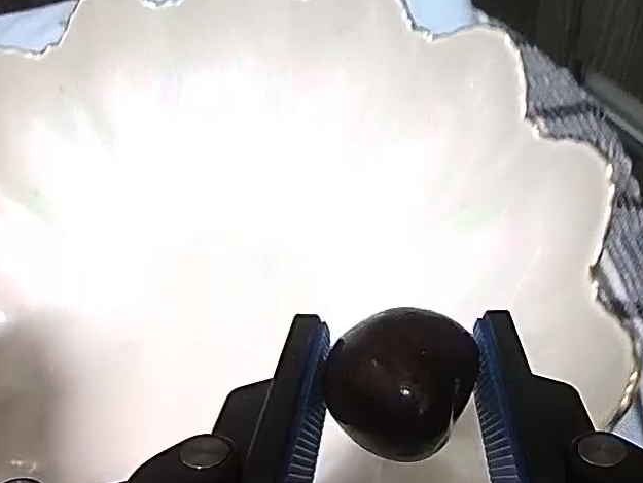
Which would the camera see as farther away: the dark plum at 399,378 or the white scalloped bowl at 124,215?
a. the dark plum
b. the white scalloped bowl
b. the white scalloped bowl
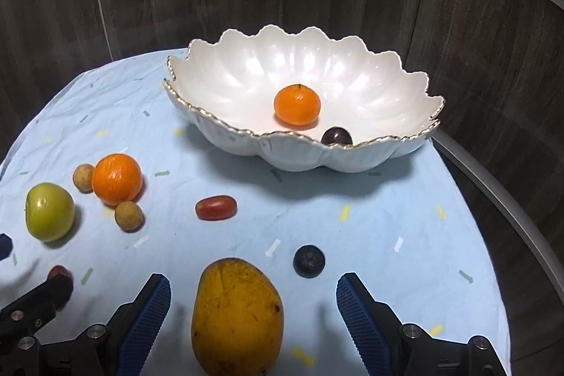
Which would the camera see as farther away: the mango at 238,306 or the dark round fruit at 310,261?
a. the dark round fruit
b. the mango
a. the dark round fruit
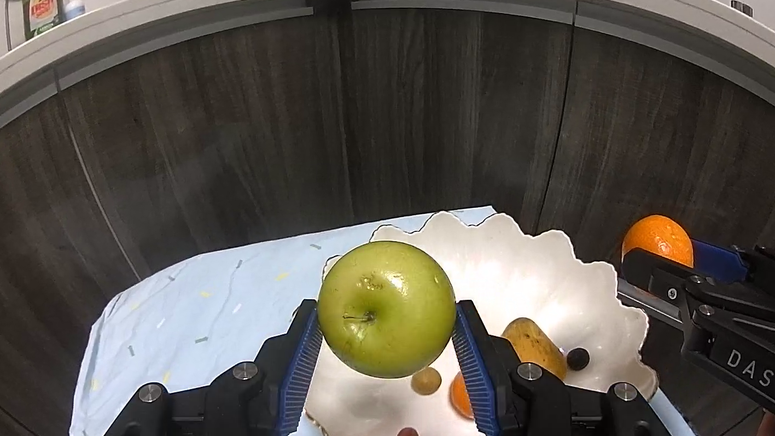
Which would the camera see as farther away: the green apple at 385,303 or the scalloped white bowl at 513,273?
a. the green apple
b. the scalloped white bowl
b. the scalloped white bowl
